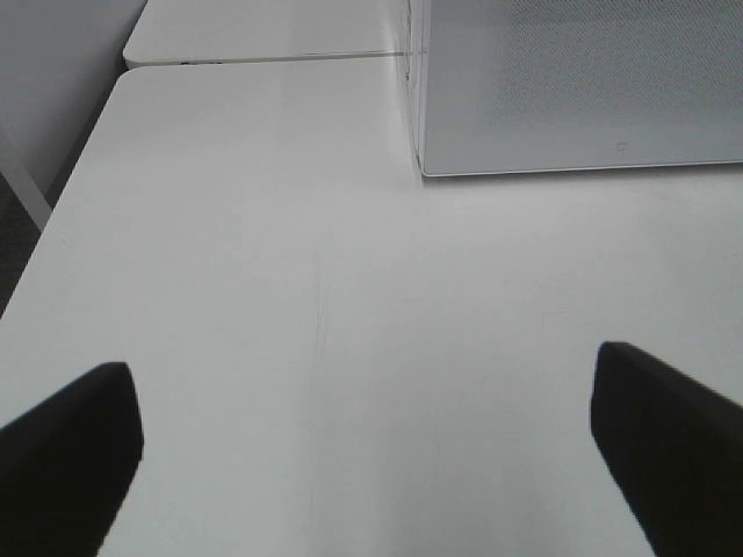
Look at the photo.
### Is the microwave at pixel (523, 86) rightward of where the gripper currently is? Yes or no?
yes

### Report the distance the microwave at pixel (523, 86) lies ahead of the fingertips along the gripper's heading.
About 373 mm, forward only.

